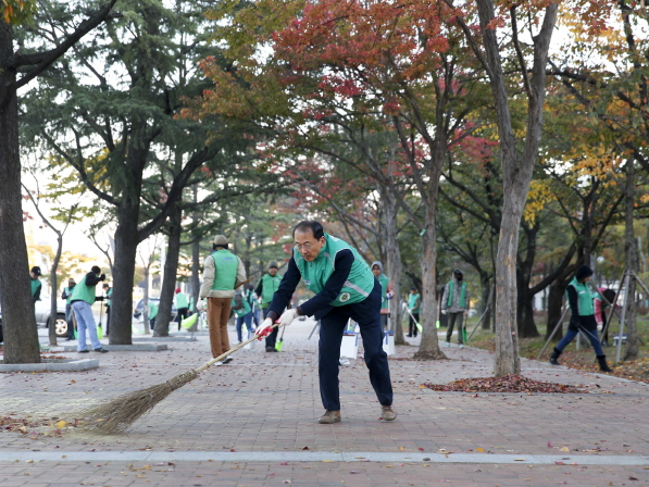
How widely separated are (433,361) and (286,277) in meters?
9.07

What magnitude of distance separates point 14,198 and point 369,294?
23.7 ft

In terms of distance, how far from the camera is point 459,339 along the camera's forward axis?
2218 centimetres

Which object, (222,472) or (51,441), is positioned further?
(51,441)

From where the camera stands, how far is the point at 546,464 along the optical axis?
5476 millimetres

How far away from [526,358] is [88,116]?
10.5 m

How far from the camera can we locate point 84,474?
198 inches

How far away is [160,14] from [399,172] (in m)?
9.53

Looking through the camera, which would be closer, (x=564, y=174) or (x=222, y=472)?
(x=222, y=472)

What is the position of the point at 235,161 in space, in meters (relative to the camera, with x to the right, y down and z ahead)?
(-2.04, -1.88, 19.42)

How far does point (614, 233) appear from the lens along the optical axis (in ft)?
104

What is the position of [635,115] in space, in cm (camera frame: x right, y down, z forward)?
(455, -187, 1253)

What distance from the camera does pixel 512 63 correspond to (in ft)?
51.1

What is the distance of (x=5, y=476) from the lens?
496cm

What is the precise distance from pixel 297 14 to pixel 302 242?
9446 mm

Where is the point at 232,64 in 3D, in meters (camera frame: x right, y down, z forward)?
(-2.00, -3.87, 18.39)

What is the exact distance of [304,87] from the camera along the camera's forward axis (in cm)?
1657

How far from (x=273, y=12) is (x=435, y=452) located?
8487 millimetres

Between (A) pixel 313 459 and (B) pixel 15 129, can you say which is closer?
(A) pixel 313 459

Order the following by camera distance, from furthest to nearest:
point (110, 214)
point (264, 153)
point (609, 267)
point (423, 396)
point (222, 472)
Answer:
point (609, 267) > point (110, 214) > point (264, 153) > point (423, 396) > point (222, 472)

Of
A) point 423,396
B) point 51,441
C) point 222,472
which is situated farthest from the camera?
point 423,396

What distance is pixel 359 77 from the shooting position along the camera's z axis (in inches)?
634

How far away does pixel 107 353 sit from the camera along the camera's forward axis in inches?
688
